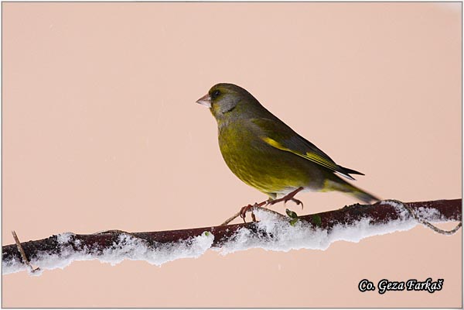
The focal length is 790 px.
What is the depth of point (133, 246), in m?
0.49
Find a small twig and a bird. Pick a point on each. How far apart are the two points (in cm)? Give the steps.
Small twig: pixel (424, 221), depth ≈ 54.7 cm
Bird: pixel (272, 151), depth ≈ 56.5 cm
Gap in the image plane ≈ 11.5 cm
Depth gap = 56.5 - 54.7 = 1.8 cm
Straight-line distance = √(gap in the image plane² + depth gap²) = √(11.5² + 1.8²) = 11.6 cm
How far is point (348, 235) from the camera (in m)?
0.54
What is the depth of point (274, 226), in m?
0.52
